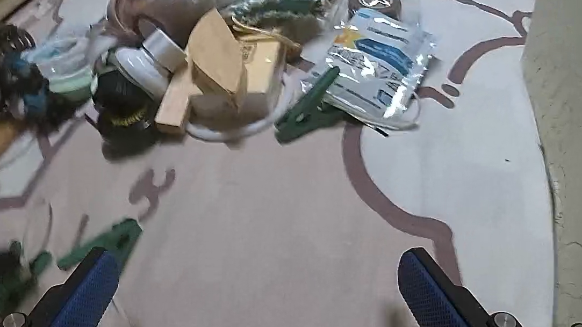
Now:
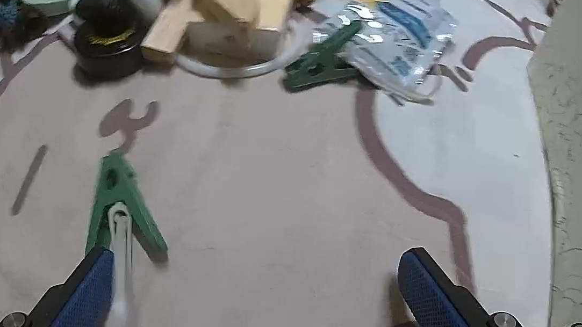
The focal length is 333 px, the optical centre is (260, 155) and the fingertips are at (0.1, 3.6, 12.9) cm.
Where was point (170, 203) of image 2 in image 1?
[182, 250]
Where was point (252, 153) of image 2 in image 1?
[253, 203]
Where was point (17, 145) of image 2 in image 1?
[63, 216]
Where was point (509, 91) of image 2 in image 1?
[499, 94]
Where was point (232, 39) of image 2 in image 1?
[228, 105]
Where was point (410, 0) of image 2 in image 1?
[388, 30]
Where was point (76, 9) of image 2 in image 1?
[94, 96]
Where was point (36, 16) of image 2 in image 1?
[63, 102]
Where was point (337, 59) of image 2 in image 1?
[323, 105]
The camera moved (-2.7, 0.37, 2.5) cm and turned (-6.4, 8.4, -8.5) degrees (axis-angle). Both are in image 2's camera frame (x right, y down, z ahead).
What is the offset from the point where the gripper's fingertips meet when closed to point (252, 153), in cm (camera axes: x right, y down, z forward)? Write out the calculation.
Same point in image 1: (253, 203)
Lens distortion: small
Corrected for the turn = (253, 203) rotated by (6.4, -8.4, 8.5) degrees = (200, 161)
Parallax in x = 200 - 252 = -52 px
Pixels from centre = 200 - 260 = -60 px
Depth = (focal length × move right - pixels from centre × move ahead) / parallax = (333 × (-2.7) - (-60) × 2.5) / (-52) = (-899.1 - (-150)) / (-52) = -749.1 / (-52) = 14.4 cm
Right of the camera = (x - centre x) × depth / focal length = (252 - 260) × 14.4 / 333 = -0.3 cm
Down from the camera = (y - centre y) × depth / focal length = (153 - 155) × 14.4 / 333 = -0.1 cm
Offset = (right, down, depth) - fingertips = (-0.3, -0.1, 14.4) - (0.1, 3.6, 12.9) = (-0.4, -3.7, 1.5) cm
Between the fingers? no
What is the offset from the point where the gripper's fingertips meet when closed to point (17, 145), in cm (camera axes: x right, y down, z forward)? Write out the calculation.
Same point in image 1: (63, 216)
Lens distortion: too large to triangulate
Estimated depth ≈ 14.0 cm
Right of the camera ≈ -12.7 cm
Down from the camera ≈ -0.5 cm
Offset = (right, down, depth) - fingertips = (-12.7, -0.5, 14.0) - (0.1, 3.6, 12.9) = (-12.8, -4.1, 1.1) cm
Between the fingers? no
